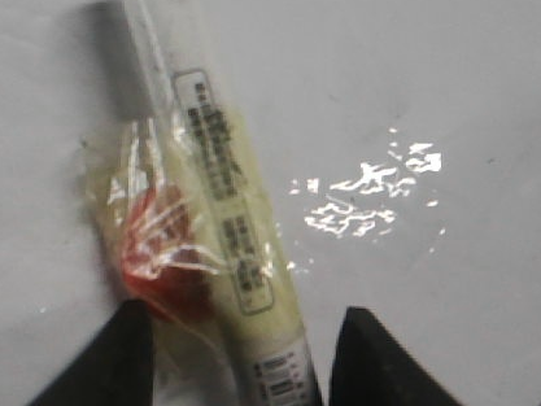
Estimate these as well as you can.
- From the camera, how far is the spot at (306, 17) (inches)?
- Around 6.0 in
- From the camera, how far is the spot at (21, 379) (inches)?
- Around 4.5 in
- From the camera, how far is the spot at (143, 108) (inches)?
- Around 5.0 in
- From the camera, how far is the spot at (254, 340) (inches)?
- Around 4.1 in
